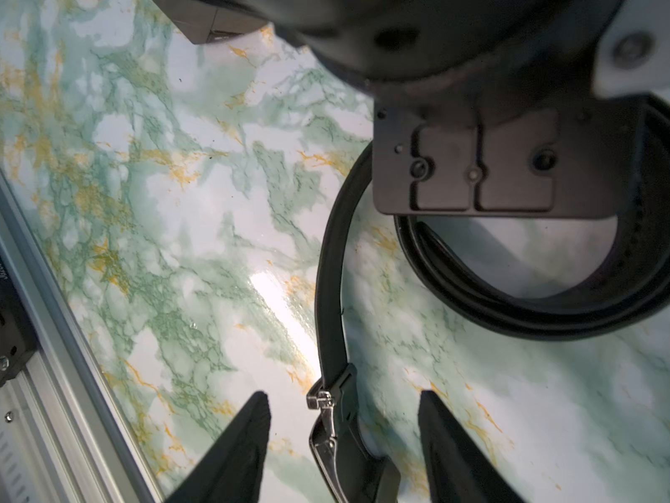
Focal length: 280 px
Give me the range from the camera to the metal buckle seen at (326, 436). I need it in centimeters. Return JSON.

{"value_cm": 15.0}

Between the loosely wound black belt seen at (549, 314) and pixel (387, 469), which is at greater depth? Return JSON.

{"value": "pixel (387, 469)"}

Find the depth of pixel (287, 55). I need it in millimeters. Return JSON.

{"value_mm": 198}

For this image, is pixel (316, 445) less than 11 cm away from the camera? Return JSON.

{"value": false}

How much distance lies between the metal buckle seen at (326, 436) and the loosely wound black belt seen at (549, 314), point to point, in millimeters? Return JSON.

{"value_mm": 121}

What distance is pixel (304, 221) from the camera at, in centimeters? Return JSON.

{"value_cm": 19.2}

